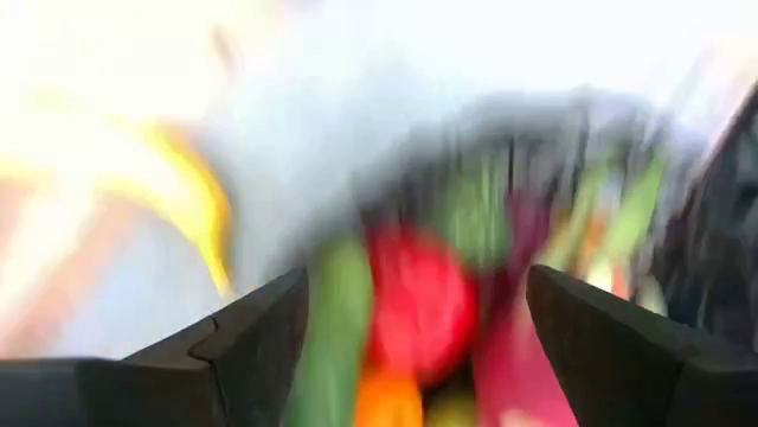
Input: my fingertips and the red pepper at [424, 316]: how far apart?
Output: 92 mm.
Input: my fingertips and the green fruit at [469, 221]: how far apart?
Output: 96 mm.
Input: my fingertips and the banana at [66, 146]: how far apart?
Output: 225 mm.
